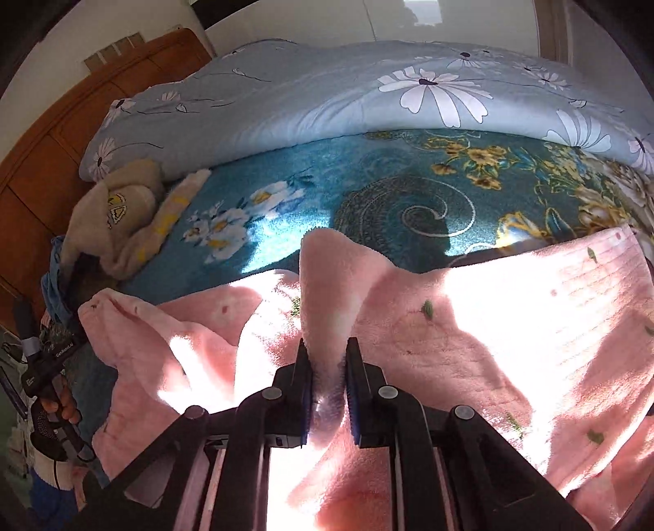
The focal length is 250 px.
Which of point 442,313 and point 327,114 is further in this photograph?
point 327,114

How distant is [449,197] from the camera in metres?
0.232

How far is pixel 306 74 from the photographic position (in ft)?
1.750

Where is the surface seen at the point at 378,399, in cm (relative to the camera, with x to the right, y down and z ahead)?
(1.8, 4.0, 7.7)

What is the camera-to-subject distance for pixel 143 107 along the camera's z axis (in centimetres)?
52.4

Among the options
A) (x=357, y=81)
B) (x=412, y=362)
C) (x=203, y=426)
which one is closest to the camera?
(x=203, y=426)

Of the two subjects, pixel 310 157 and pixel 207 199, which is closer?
pixel 310 157

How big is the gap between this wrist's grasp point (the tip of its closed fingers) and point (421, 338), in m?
0.070

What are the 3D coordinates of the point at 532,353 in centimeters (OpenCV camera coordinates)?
(14.5, 5.0, 12.7)

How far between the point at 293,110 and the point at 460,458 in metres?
0.476

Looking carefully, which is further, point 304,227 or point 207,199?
point 207,199

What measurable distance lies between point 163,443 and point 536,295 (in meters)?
0.232

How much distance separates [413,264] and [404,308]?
55 millimetres

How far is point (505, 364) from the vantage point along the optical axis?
0.132 m

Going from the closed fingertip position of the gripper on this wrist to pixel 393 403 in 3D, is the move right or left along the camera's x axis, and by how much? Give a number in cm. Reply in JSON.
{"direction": "right", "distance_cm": 2.1}

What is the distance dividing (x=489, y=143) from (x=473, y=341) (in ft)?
0.952

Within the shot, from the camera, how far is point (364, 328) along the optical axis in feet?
0.535

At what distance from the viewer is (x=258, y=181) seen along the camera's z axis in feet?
1.206

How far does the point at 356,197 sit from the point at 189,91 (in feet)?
2.793

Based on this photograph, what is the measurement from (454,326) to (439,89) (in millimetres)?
344

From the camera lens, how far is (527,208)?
0.193 metres

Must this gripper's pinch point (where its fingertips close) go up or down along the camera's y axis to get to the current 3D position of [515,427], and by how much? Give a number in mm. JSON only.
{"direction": "down", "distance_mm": 54}

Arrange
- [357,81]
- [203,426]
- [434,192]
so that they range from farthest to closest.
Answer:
[357,81]
[434,192]
[203,426]

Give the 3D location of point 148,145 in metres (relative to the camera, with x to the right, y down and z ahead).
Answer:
(-0.525, -0.405, 0.525)

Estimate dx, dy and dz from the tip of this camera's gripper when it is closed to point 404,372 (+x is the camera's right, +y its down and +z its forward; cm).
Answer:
(4.8, 2.1, 1.6)

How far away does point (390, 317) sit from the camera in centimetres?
16.7

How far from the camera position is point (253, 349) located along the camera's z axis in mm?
137
